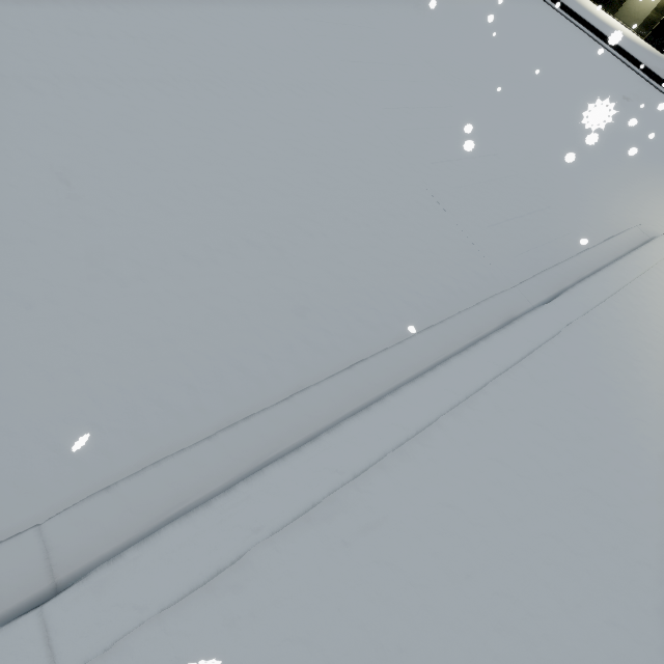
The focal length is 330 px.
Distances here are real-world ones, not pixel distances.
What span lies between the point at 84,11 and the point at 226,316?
504 cm

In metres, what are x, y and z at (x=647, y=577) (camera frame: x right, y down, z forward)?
(2.54, 1.97, 2.67)

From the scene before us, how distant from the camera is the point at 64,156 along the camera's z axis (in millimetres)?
3244

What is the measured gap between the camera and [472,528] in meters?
2.42

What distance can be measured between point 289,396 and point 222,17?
659 cm

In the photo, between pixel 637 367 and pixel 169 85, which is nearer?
pixel 637 367

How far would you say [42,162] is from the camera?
3123 millimetres

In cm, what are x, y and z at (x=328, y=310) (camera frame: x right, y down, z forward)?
(-4, -21, 331)

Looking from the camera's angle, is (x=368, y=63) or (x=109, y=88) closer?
(x=109, y=88)

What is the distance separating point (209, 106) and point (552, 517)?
18.9 feet

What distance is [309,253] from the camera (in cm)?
358

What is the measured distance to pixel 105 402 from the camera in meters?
2.35

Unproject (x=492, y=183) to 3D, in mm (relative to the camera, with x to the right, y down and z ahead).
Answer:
(2688, -2496, 5566)

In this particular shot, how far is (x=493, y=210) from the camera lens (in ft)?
16.9

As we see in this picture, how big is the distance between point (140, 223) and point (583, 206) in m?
7.33

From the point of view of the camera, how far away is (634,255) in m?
5.20

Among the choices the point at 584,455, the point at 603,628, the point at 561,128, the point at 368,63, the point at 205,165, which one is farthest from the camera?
the point at 561,128

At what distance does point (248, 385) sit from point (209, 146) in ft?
9.80

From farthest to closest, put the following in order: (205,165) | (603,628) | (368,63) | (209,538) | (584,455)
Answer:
1. (368,63)
2. (205,165)
3. (584,455)
4. (603,628)
5. (209,538)

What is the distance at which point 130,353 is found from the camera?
2562 mm

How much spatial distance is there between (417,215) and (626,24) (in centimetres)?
2559

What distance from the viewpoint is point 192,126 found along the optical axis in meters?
4.00

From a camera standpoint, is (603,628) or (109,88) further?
(109,88)
